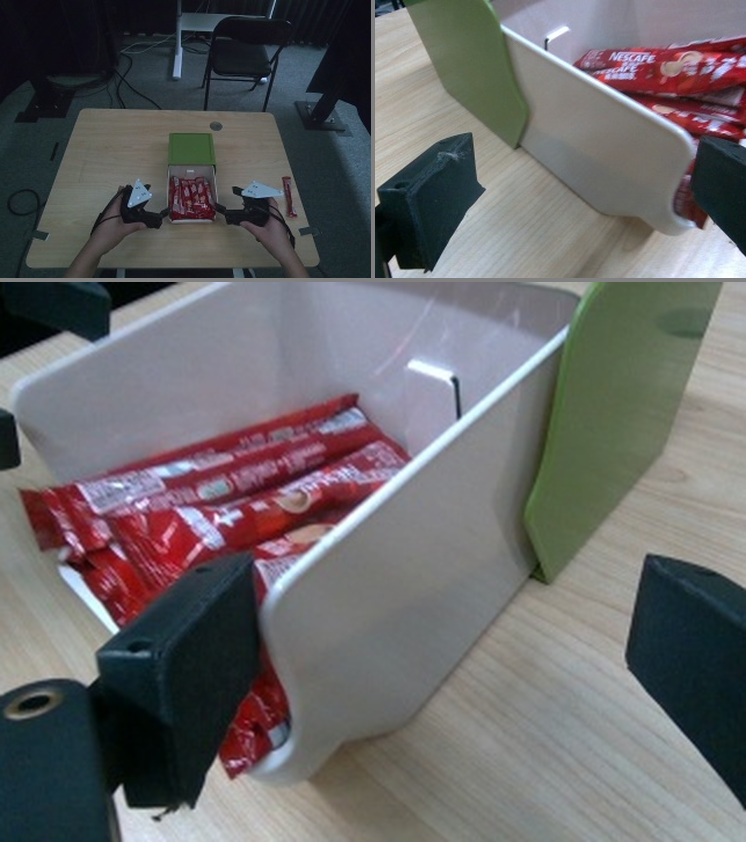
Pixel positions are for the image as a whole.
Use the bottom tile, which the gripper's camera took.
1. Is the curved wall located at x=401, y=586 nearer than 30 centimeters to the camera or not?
yes
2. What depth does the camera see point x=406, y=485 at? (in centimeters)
around 11.2 centimeters
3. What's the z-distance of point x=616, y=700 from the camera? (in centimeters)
around 18.4 centimeters
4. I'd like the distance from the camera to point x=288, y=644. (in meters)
around 0.089 meters
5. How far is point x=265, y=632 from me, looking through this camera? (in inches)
around 3.4 inches
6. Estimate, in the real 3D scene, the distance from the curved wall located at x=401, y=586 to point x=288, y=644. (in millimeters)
around 49 millimeters
